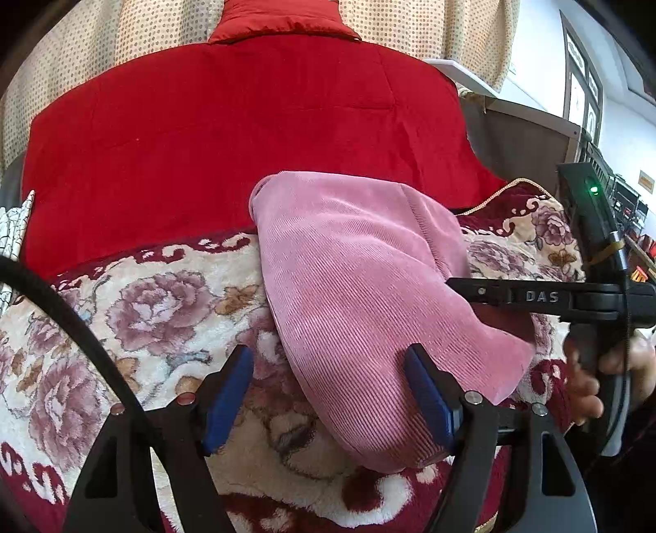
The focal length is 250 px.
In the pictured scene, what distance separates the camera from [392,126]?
1.641ft

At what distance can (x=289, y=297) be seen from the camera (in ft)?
0.554

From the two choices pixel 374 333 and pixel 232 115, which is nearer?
pixel 374 333

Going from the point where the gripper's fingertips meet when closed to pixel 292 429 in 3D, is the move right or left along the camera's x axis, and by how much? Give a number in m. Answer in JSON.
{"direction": "left", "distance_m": 0.024}

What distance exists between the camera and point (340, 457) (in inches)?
5.48

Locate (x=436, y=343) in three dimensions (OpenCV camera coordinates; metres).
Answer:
(0.057, 0.032, 0.119)

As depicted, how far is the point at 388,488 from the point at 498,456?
0.333ft

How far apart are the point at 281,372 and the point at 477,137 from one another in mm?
988

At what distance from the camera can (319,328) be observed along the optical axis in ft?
0.470

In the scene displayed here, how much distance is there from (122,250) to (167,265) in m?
0.172

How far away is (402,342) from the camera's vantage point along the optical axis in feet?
0.403

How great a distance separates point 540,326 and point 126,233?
26.93 inches

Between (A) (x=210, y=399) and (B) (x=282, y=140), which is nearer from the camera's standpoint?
(A) (x=210, y=399)

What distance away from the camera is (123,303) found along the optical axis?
231 mm

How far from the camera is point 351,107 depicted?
47.2 cm

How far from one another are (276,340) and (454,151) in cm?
67.3

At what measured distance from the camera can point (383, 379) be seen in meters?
0.111

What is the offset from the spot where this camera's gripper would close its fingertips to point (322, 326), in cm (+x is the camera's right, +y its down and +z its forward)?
(-0.2, -0.9, 1.2)

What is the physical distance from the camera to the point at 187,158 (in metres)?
0.388

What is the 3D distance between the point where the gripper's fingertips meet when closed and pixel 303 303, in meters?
0.038

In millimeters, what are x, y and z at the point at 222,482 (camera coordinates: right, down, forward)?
(-70, 135, 119)

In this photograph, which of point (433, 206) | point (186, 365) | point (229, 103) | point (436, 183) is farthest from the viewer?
point (436, 183)

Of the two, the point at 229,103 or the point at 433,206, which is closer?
the point at 433,206

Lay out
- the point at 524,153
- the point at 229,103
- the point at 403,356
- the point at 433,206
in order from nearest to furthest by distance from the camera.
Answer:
the point at 403,356 → the point at 433,206 → the point at 229,103 → the point at 524,153

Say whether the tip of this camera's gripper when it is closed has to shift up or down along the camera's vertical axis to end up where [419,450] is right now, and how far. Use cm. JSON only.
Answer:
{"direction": "down", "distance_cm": 3.8}

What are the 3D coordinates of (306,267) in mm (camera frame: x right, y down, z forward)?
(-14, -10, 175)

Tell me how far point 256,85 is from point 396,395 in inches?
23.66
